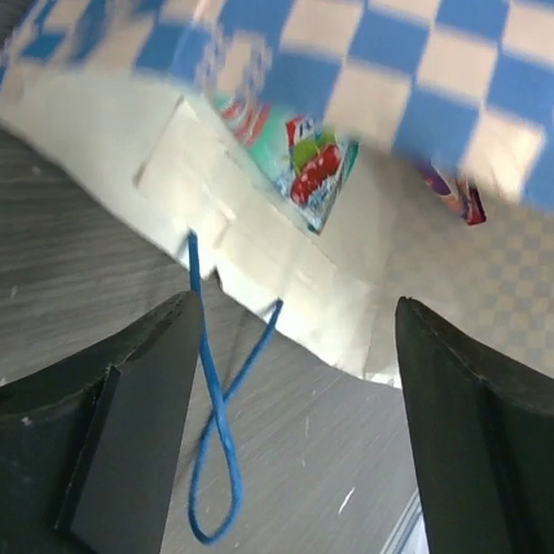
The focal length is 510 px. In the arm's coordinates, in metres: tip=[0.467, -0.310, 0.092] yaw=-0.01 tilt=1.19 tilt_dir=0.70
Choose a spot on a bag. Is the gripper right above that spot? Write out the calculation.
Bag: at (505, 61)
Going straight down, the gripper lands at: (122, 270)
Offset right in the picture ~ -0.009 m (measured parallel to the ground, though from here the point appears right of the landing spot)
Offset up in the picture ~ 0.064 m
Picture right, in the arm's axes = (cos(yaw), sin(yaw)) = (cos(-0.01), sin(-0.01)) = (1.000, -0.010)
Picture up, in the arm's axes = (-sin(yaw), cos(yaw)) = (0.010, 1.000)
Move = offset right * picture right + offset up * picture up = -0.009 * (1.000, -0.010) + 0.064 * (0.010, 1.000) = (-0.008, 0.064) m
Target = tip + move = (0.467, -0.310) + (-0.008, 0.064) = (0.459, -0.246) m
Length of the move = sqrt((-0.008)**2 + 0.064**2) = 0.064 m
Lined up (within 0.02 m)? 0.064 >= 0.02, so no
